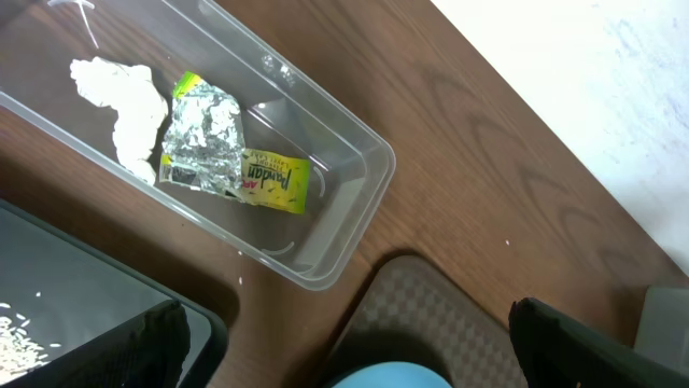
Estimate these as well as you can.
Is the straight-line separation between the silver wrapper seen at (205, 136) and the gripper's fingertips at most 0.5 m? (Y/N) Y
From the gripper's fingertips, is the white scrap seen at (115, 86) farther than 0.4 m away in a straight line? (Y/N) N
